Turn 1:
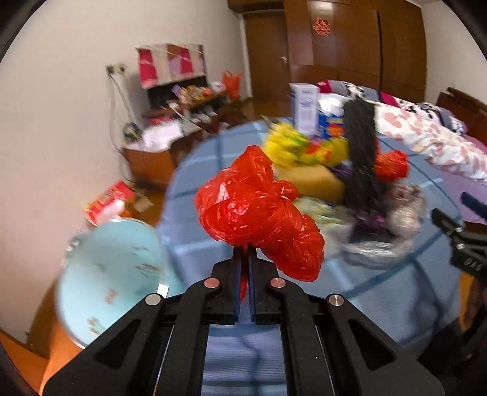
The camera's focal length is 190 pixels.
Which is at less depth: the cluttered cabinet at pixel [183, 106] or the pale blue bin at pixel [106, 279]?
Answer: The pale blue bin.
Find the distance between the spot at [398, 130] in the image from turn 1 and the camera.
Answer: 60.8cm.
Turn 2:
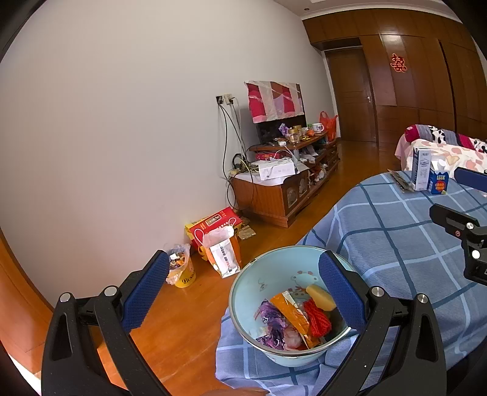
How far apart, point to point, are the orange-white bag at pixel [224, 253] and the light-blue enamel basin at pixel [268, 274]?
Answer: 69.8cm.
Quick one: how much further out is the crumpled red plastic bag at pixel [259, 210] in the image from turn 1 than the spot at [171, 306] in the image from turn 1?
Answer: 2.5cm.
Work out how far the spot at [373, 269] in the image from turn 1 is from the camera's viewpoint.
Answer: 15.6cm.
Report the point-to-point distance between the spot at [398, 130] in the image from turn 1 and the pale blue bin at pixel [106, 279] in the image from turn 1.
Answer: 116.3cm.
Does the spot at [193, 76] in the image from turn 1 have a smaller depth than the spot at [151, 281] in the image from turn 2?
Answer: No.
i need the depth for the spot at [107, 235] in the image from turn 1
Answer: 28.2cm.
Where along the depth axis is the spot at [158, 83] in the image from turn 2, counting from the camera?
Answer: 99.7cm.
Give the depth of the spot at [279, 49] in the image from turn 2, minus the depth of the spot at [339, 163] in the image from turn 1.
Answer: 165.4cm.
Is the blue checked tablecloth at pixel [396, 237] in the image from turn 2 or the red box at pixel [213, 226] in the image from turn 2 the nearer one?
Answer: The blue checked tablecloth.
